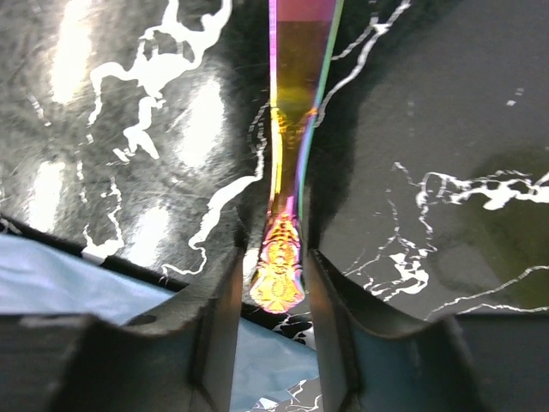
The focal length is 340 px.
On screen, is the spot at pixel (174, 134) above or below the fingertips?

above

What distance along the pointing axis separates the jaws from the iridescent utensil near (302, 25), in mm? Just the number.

14

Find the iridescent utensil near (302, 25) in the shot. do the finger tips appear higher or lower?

lower

